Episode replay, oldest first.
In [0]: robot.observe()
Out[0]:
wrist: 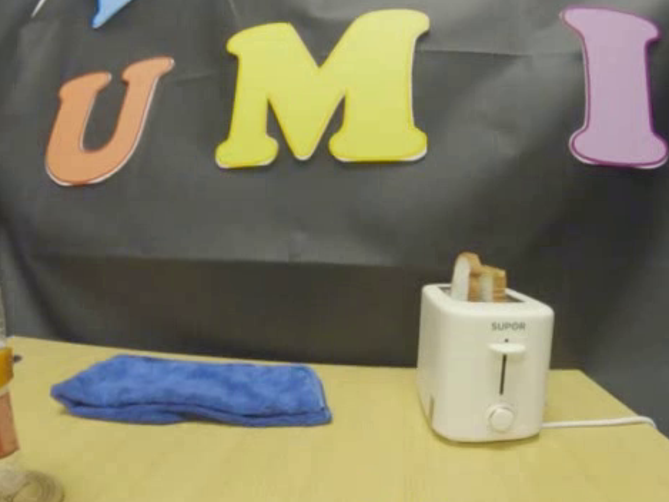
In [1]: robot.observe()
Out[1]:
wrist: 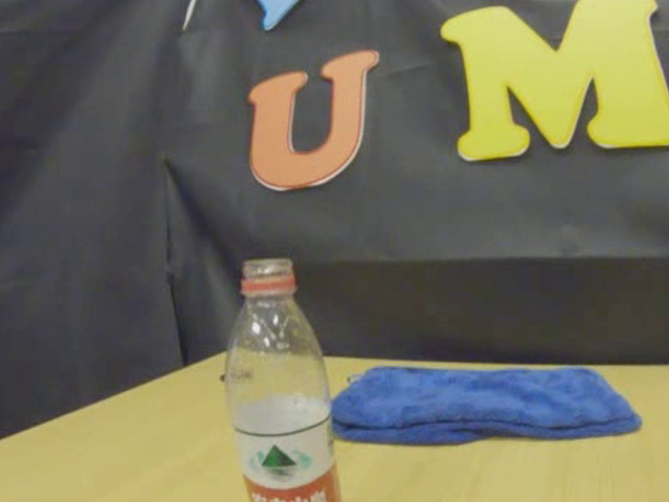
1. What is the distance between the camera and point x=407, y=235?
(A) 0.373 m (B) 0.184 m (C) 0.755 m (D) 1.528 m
(C) 0.755 m
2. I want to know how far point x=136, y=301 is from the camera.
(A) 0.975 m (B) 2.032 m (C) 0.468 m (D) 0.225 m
(A) 0.975 m
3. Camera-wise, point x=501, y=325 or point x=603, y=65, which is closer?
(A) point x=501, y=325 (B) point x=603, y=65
(B) point x=603, y=65
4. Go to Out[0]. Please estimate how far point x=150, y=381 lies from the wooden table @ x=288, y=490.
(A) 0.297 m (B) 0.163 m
(A) 0.297 m
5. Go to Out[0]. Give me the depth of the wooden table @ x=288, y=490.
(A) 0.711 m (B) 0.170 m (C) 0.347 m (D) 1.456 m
(C) 0.347 m
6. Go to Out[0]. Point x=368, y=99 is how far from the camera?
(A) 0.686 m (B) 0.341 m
(A) 0.686 m
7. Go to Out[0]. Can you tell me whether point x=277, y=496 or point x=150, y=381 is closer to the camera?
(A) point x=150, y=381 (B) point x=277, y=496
(B) point x=277, y=496
